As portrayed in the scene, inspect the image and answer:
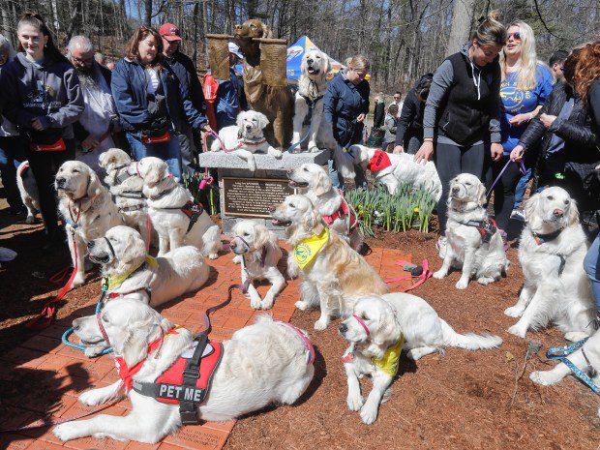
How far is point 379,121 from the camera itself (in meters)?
14.0

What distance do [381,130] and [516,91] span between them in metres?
8.53

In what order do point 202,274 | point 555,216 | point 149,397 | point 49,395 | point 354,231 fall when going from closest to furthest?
point 149,397, point 49,395, point 555,216, point 202,274, point 354,231

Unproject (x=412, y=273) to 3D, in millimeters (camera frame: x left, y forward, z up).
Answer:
(-1385, 4719, -594)

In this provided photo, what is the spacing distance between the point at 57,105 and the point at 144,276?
2.63 metres

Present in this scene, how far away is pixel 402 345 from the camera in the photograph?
2.78 m

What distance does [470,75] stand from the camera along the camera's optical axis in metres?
4.28

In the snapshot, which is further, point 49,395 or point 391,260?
point 391,260

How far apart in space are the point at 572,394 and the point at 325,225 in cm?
233

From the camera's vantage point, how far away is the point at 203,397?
2.27m

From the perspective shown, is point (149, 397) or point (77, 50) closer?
point (149, 397)

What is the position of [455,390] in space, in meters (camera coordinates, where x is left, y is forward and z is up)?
(-1.16, 2.87, -1.23)

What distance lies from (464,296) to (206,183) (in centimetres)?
409

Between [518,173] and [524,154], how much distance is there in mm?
408

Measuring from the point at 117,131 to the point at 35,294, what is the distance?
264 cm

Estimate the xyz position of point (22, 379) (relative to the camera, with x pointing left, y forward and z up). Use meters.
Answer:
(2.05, 2.84, -1.14)

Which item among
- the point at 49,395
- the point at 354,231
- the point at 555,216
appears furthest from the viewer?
the point at 354,231

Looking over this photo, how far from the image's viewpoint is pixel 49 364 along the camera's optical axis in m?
3.01

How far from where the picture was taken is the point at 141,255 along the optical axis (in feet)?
11.2

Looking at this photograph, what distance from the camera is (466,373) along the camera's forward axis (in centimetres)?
304

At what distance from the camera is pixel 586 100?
2.65m

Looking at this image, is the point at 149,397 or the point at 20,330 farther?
the point at 20,330

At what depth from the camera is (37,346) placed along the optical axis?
3213 mm
